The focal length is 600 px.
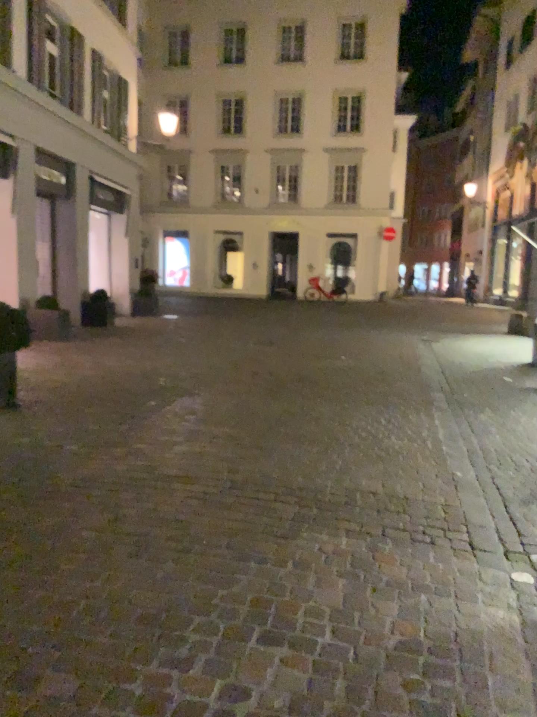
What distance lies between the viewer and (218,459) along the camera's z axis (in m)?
4.12

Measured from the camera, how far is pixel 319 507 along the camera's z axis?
11.2 ft

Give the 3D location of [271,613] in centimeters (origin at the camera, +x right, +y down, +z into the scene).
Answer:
(2, 103, 235)

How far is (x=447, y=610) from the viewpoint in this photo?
8.04ft

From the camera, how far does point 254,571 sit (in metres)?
2.67

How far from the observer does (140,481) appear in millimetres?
3693

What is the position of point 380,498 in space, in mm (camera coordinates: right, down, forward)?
(674, 881, 3578)

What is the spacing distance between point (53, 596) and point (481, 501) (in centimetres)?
248

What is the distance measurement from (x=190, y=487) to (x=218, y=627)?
1412mm

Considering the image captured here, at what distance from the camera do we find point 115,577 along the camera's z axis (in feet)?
8.51

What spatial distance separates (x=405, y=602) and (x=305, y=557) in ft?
1.71

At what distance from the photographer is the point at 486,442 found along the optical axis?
4.79 meters

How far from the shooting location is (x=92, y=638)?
2.18 m

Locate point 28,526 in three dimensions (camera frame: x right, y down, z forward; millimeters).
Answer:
(-1230, 902, 3080)

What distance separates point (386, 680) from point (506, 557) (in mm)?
1194

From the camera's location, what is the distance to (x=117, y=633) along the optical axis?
7.25 feet
